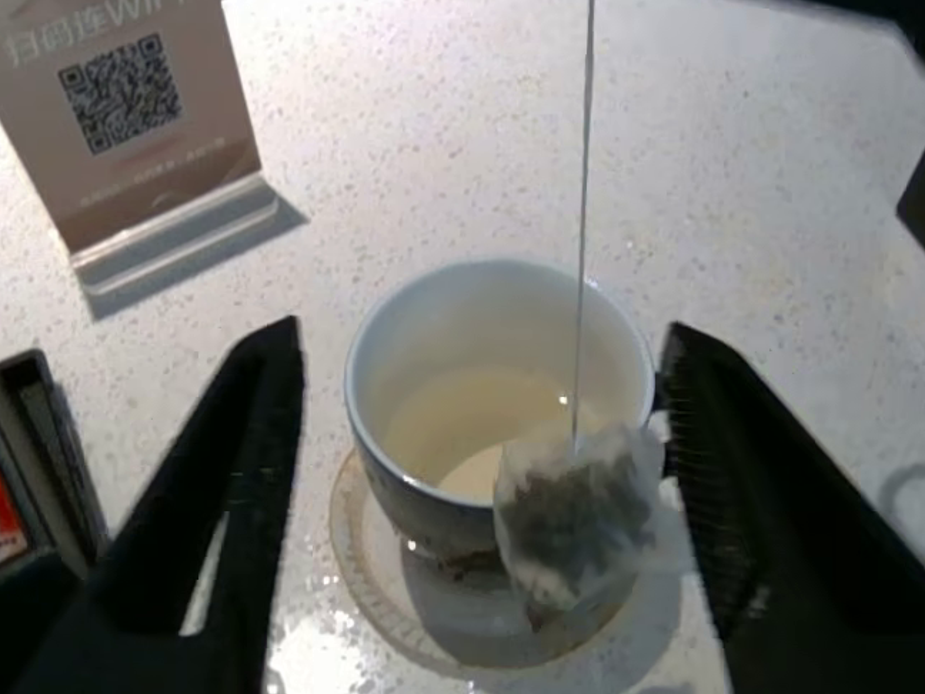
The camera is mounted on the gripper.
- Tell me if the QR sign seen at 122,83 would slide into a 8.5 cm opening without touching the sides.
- yes
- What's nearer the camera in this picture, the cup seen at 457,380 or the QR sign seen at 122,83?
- the cup
